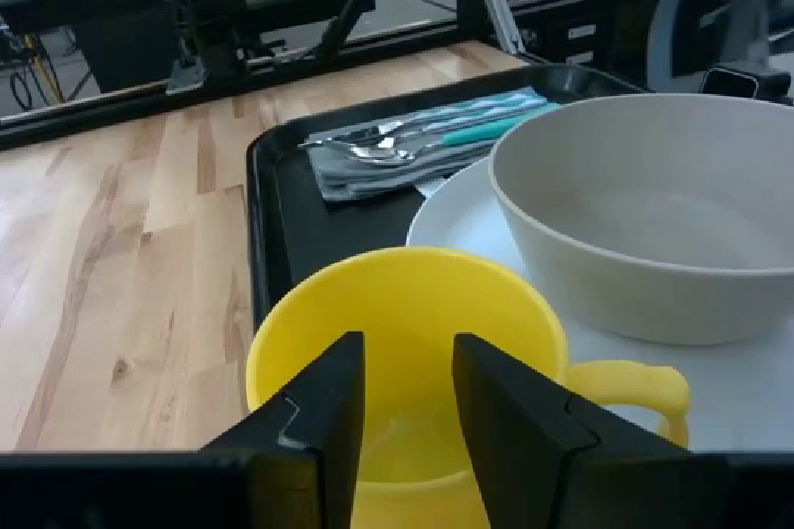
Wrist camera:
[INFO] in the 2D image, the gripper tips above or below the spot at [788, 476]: Above
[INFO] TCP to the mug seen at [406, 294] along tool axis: 70 mm
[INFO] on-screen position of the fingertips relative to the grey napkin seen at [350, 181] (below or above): Below
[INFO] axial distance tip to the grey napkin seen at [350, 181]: 293 mm
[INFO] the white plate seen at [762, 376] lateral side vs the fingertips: Right
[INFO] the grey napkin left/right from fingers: 24 mm left
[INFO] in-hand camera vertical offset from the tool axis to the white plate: 58 mm down
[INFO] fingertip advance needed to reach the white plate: 81 mm
